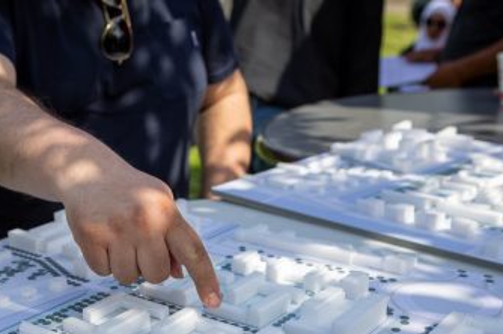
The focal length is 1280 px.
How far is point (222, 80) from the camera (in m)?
1.910
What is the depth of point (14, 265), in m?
1.343
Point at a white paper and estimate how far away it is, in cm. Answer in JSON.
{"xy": [404, 71], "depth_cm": 302.2}
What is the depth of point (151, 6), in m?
1.704
